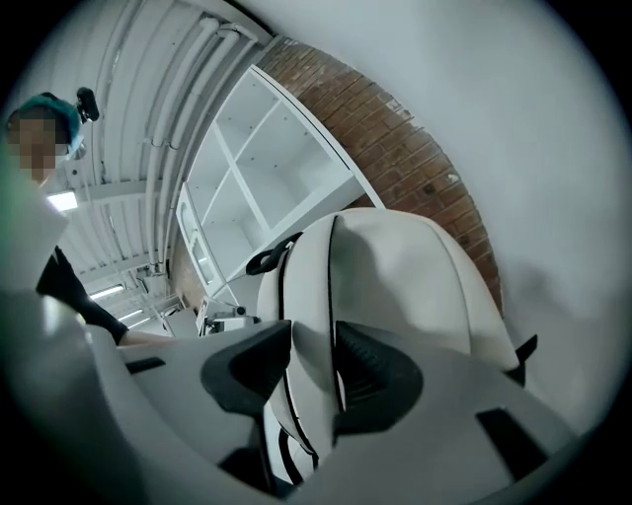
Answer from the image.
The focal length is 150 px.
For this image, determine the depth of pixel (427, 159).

Roughly 420 millimetres from the viewpoint.

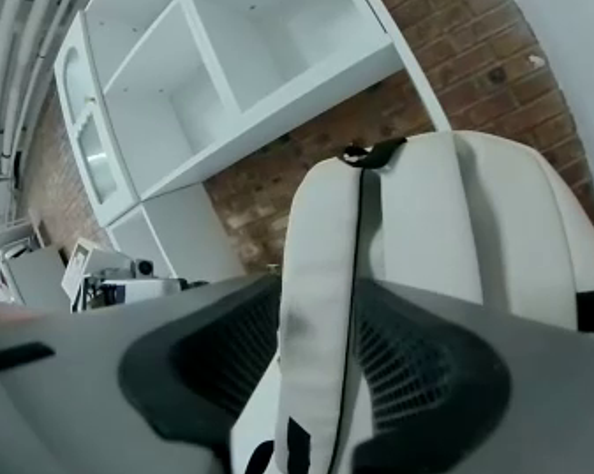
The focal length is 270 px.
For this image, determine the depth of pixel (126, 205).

Roughly 667 millimetres from the viewpoint.

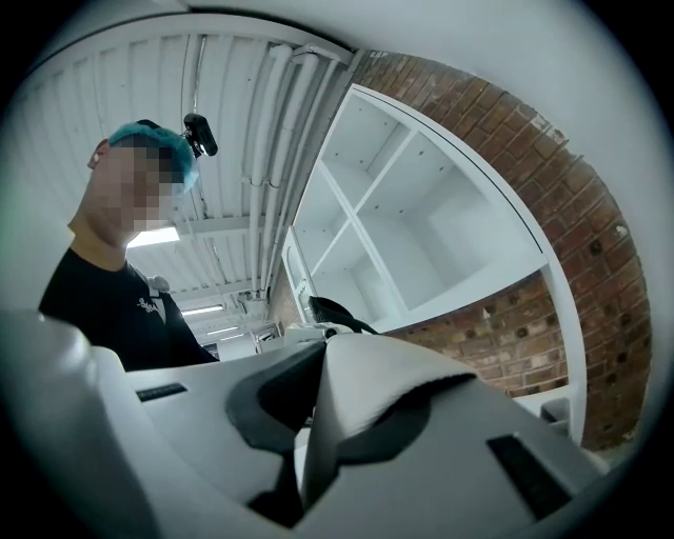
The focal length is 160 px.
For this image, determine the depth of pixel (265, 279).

Roughly 2655 millimetres from the viewpoint.

